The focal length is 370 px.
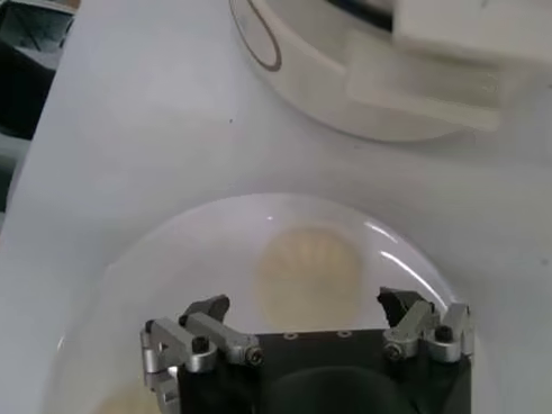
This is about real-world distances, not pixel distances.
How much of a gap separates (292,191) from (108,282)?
0.159 meters

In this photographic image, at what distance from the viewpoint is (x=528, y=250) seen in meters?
0.318

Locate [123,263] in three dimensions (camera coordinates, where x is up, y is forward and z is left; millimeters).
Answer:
(-41, 271, 111)

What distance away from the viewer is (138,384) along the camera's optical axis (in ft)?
0.879

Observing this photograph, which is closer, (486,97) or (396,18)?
(396,18)

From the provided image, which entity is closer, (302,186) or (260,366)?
(260,366)

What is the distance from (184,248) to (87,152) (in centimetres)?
11.9

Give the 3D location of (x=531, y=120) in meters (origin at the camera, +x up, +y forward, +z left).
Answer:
(0.082, 0.345, -0.243)

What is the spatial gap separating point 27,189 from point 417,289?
0.319m

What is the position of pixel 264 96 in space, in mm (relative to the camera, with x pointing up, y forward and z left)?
(99, 333, 10)

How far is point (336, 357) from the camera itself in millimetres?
145

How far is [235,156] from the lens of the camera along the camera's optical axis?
0.318 meters

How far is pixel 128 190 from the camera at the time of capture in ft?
1.000

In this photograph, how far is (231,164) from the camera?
316 millimetres

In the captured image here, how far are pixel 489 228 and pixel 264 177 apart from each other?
0.665 ft

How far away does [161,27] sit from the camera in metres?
0.339

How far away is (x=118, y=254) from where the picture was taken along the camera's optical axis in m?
0.293

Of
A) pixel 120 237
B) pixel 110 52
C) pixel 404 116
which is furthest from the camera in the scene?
pixel 110 52

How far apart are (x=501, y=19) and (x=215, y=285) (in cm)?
23.7

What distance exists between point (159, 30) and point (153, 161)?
124mm

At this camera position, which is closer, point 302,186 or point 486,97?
point 486,97

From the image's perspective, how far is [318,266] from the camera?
29.0 centimetres

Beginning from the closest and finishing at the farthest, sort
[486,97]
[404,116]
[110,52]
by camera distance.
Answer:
[486,97] < [404,116] < [110,52]
